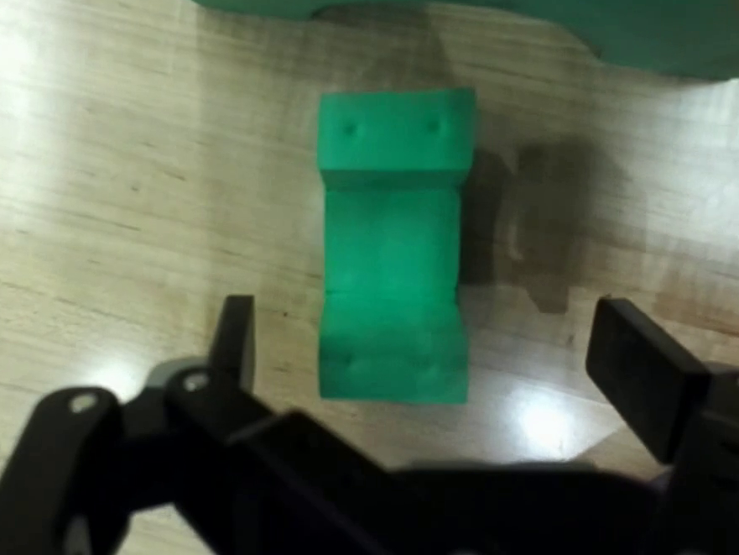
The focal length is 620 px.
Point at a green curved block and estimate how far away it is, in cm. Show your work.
Position in the image: (394, 136)
Endpoints: (388, 399), (398, 93)
Apparent span = sqrt((398 - 388)^2 + (399 - 93)^2) = 306 px
Physical span ≈ 7.5 cm
Distance = focal length * physical span / apparent span = 620 * 7.5 / 306 = 15.2 cm
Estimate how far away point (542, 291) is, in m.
0.18
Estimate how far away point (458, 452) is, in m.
0.20
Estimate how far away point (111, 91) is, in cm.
19.1
